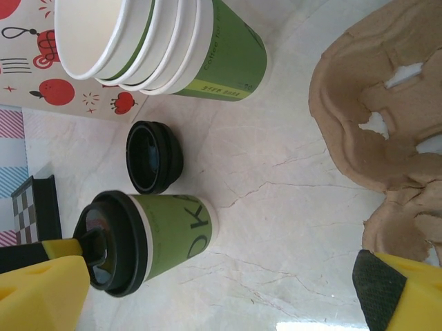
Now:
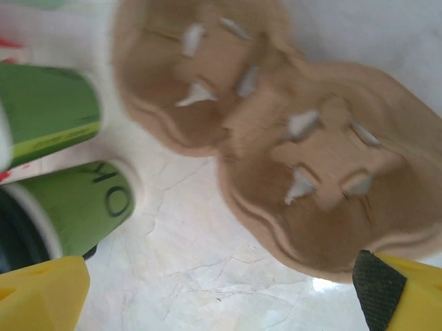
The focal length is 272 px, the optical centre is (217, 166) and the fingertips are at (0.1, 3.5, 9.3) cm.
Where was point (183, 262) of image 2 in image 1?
[239, 250]
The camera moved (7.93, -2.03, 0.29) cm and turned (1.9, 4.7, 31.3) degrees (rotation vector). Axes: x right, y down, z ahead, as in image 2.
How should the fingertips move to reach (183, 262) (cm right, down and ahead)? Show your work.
Same point in image 1: (239, 250)
Lens distortion: small
Corrected for the turn = (239, 250) rotated by (-1.9, -4.7, -31.3) degrees = (261, 241)
Shift in x = 261 - 183 = 78 px
Pixels from centre = 261 - 217 = 44 px
Depth = (focal length * move right - pixels from centre * move ahead) / shift = (272 * 7.93 - 44 * 0.29) / 78 = (2156.96 - 12.76) / 78 = 2144.2 / 78 = 27.5 cm
Right of the camera = (x - centre x) * depth / focal length = (183 - 217) * 27.5 / 272 = -3.4 cm
Down from the camera = (y - centre y) * depth / focal length = (262 - 166) * 27.5 / 272 = 9.7 cm
From the fingertips = (right, down, depth) - fingertips = (-3.4, 9.7, 27.5) - (0.1, 3.5, 9.3) = (-3.5, 6.2, 18.2) cm
Is that point where the fingertips would close? no
